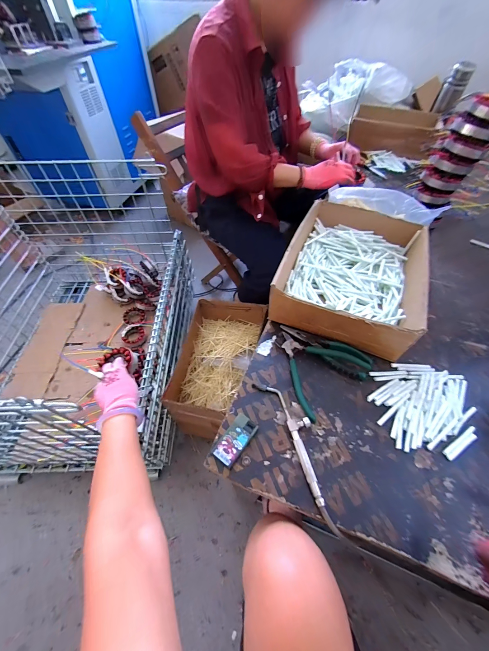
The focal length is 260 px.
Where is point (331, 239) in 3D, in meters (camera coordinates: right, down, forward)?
(0.198, -0.196, 0.590)

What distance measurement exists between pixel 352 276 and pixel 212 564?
846mm

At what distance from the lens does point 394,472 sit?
342 millimetres

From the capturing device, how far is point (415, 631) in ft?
2.04

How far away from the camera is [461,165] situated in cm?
56.5

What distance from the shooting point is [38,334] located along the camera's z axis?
3.337ft

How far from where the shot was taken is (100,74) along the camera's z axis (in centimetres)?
126.4

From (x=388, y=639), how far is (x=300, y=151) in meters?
1.40

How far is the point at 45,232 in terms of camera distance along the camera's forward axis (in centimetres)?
102.3

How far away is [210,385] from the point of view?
77.4 cm

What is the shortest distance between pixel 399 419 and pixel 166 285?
694 millimetres

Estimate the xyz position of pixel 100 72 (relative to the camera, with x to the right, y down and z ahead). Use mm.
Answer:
(-696, -1218, 1262)

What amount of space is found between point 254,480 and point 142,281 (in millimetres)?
940

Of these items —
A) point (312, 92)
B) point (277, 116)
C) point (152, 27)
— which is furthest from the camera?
point (152, 27)

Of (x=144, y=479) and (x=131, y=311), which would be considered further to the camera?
(x=131, y=311)

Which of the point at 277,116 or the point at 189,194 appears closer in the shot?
the point at 277,116

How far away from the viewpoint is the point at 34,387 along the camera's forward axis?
2.852ft

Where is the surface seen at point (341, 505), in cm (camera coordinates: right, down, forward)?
(12.1, 22.6, 31.8)

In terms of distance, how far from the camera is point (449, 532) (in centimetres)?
30.4

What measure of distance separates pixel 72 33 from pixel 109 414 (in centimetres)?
151.2

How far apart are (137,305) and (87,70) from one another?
3.752 ft

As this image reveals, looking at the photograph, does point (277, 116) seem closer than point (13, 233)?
Yes

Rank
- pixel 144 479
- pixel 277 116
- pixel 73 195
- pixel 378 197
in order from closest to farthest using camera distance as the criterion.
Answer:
pixel 144 479
pixel 378 197
pixel 277 116
pixel 73 195
